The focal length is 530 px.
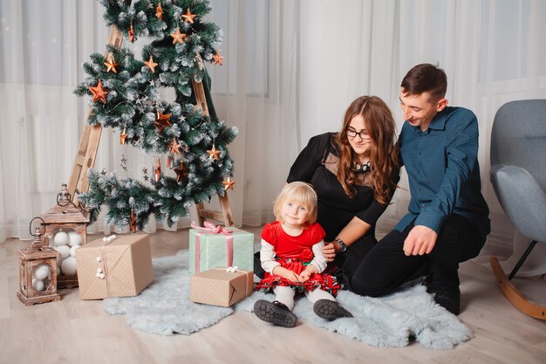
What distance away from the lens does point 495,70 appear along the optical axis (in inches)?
104

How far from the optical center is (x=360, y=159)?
2148 millimetres

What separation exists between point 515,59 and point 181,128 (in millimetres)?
1633

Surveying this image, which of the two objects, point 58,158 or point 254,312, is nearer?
point 254,312

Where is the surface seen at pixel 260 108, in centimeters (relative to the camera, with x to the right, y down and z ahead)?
(-8, -48, 348)

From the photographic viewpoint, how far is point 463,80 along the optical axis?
8.96 ft

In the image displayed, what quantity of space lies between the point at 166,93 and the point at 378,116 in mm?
1595

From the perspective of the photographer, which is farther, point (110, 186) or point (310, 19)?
point (310, 19)

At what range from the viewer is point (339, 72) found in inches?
143

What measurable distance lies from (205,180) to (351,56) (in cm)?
150

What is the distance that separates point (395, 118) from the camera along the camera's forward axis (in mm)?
3328

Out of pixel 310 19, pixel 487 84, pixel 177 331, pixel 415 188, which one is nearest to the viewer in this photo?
pixel 177 331

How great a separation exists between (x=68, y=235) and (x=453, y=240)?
1425 millimetres

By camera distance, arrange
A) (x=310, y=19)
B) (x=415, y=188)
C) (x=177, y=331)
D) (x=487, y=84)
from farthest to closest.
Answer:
(x=310, y=19) → (x=487, y=84) → (x=415, y=188) → (x=177, y=331)

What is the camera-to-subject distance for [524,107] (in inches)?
85.0

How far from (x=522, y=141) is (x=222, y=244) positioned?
4.22ft

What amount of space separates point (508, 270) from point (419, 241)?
3.38 ft

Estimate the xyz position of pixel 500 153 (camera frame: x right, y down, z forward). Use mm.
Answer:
(934, -118, 2170)

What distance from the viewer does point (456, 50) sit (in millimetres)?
2777

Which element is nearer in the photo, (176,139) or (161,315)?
(161,315)

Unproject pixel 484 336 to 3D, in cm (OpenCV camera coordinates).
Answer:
(66, 48, 164)

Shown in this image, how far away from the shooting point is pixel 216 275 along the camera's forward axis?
186cm

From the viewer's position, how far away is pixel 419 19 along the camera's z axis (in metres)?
3.02
